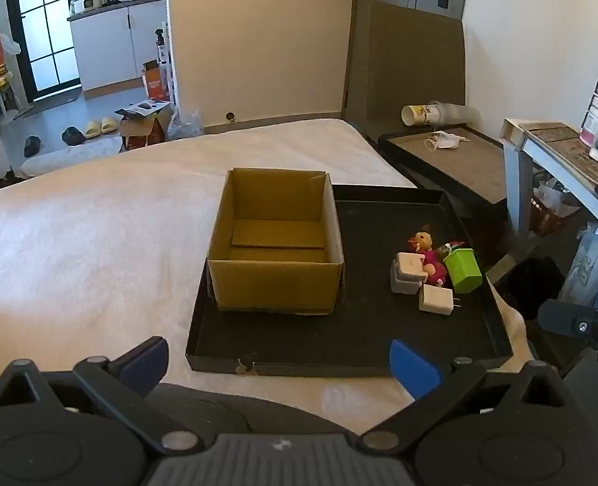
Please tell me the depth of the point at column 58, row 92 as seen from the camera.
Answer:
238.4 cm
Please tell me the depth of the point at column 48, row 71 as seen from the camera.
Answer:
222.3 cm
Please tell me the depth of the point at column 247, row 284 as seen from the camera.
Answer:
38.0 cm
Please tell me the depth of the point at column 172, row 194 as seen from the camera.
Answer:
61.9 cm
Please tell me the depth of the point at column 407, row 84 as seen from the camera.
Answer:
91.0 cm
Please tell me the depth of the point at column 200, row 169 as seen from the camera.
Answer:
68.4 cm
